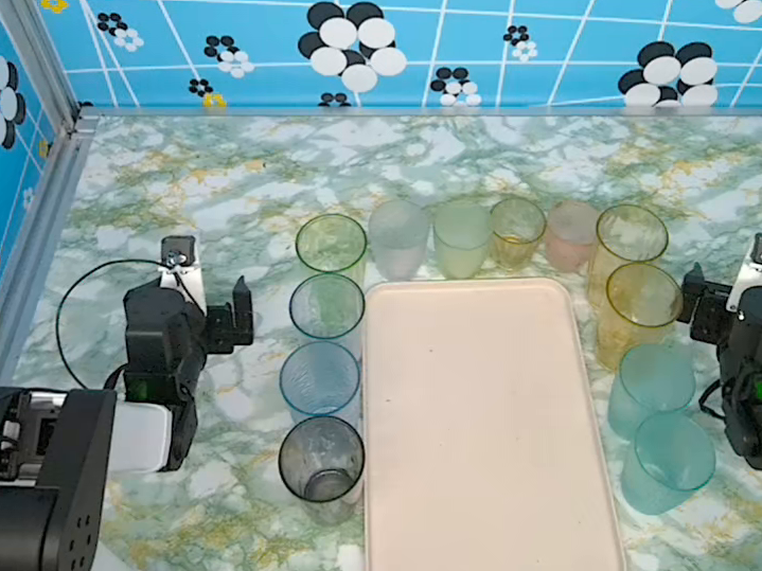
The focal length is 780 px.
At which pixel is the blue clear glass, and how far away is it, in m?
(322, 376), 0.864 m
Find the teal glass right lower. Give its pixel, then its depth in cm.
(666, 467), 87.3 cm
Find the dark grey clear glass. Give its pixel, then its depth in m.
(321, 468), 0.864 m
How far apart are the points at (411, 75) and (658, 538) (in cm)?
72.6
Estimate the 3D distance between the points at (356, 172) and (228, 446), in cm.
43.2
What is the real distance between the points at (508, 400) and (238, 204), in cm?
46.3
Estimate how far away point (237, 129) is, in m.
1.23
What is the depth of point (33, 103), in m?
1.19
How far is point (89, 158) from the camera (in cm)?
117.7
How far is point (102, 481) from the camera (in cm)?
50.5
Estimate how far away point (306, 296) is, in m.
0.89
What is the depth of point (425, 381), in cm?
93.5
